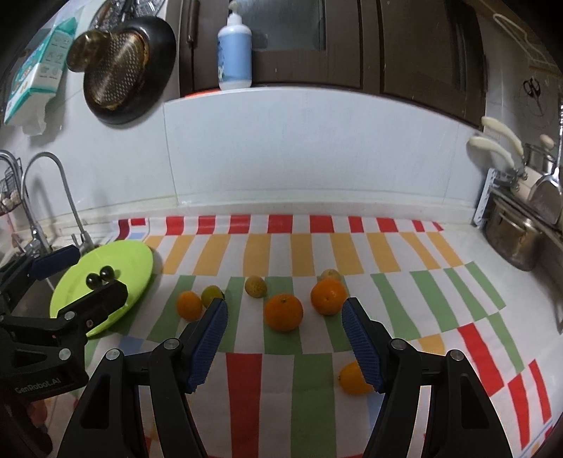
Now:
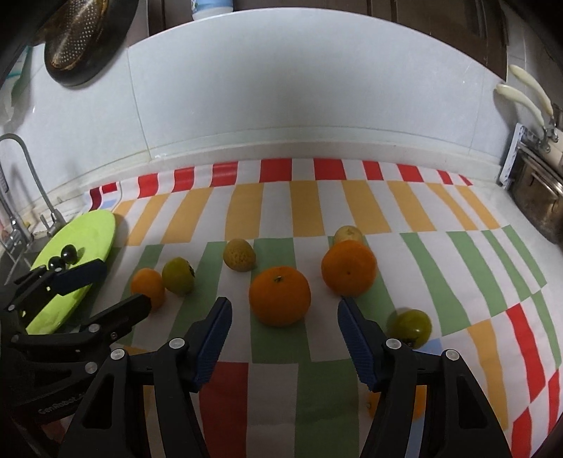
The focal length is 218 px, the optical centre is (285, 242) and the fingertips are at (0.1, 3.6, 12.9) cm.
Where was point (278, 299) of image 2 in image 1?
[283, 313]
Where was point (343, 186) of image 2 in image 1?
[331, 238]
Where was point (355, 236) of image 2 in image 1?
[333, 276]
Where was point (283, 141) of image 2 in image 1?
[285, 201]
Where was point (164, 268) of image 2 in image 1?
[203, 292]
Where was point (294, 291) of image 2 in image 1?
[293, 308]
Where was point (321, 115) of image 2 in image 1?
[317, 179]
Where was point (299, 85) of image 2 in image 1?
[301, 156]
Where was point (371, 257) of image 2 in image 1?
[344, 290]
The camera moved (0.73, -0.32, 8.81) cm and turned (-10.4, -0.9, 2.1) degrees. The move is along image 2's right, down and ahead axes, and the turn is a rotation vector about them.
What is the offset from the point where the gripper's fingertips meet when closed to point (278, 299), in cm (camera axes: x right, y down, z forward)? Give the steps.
Same point in image 1: (283, 313)
Lens distortion: too large to triangulate
Estimated depth ≈ 12.8 cm
Right of the camera = (x − centre x) × depth / focal length = (278 − 285) × 12.8 / 218 = -0.4 cm
Down from the camera = (y − centre y) × depth / focal length = (299 − 242) × 12.8 / 218 = 3.3 cm
Offset = (right, down, depth) − fingertips = (-0.4, 3.3, 12.8) − (0.1, 3.6, 12.9) = (-0.5, -0.3, -0.1) cm
Between the fingers? yes
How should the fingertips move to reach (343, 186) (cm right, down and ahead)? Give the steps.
Same point in image 1: (331, 238)
Lens distortion: too large to triangulate
Estimated depth ≈ 26.9 cm
Right of the camera ≈ 7.7 cm
Down from the camera ≈ -7.3 cm
Offset = (right, down, depth) − fingertips = (7.7, -7.3, 26.9) − (0.1, 3.6, 12.9) = (7.6, -10.9, 14.0) cm
Between the fingers? no
